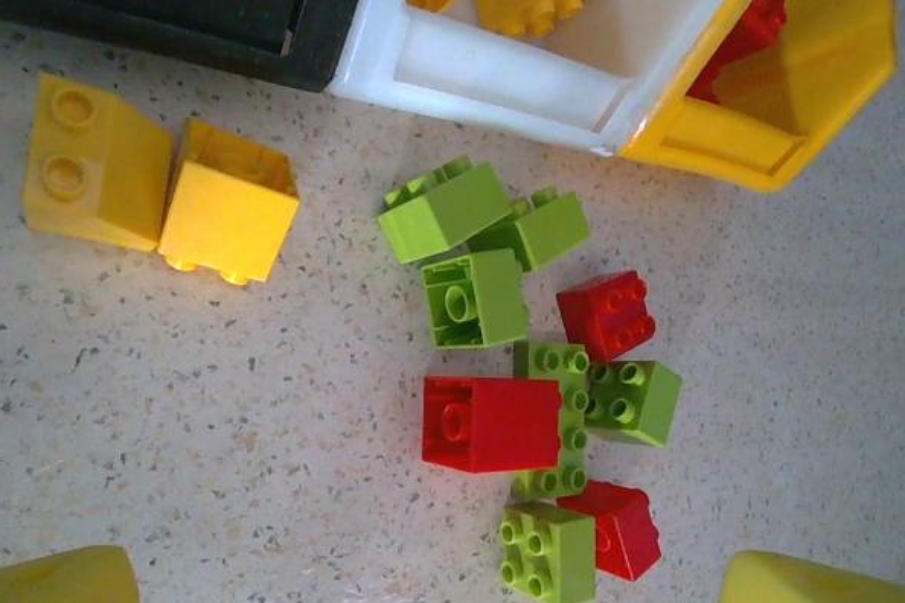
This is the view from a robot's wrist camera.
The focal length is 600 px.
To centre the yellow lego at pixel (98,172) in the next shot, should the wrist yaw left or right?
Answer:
Left
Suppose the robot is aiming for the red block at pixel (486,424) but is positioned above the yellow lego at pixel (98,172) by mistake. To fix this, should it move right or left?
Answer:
Right
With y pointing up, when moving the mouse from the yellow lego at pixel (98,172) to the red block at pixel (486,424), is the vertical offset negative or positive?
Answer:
Negative
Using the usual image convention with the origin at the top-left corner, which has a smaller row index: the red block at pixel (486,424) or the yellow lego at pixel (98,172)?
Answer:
The yellow lego
